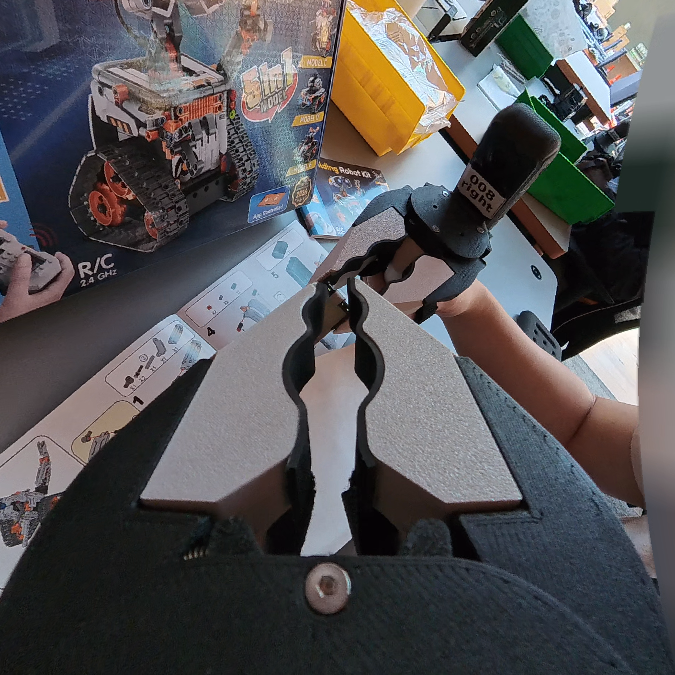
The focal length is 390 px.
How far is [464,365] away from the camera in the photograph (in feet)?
0.305

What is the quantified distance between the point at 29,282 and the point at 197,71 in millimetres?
155

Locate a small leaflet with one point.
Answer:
(342, 183)

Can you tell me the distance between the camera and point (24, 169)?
0.181 m

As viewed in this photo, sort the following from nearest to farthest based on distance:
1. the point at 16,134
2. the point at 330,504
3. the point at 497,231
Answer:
the point at 16,134, the point at 330,504, the point at 497,231

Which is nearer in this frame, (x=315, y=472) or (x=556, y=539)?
(x=556, y=539)

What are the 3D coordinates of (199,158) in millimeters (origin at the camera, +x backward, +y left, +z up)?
(-256, 92, 122)

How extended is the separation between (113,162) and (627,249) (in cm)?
122.0

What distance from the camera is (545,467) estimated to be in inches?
2.75

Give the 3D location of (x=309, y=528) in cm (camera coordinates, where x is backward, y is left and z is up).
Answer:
(-26.6, 1.8, -12.7)

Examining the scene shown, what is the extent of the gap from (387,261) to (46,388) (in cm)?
24.5

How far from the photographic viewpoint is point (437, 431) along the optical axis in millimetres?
77

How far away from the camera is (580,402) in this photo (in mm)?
411

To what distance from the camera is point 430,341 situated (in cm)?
10.1

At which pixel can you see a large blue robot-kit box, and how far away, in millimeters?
[129,59], 191 millimeters

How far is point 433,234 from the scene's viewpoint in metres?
0.282

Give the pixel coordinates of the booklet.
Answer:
(158, 362)

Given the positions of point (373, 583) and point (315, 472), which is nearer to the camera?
point (373, 583)

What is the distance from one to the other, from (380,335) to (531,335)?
569 millimetres

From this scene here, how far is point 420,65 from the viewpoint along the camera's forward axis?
0.605 m
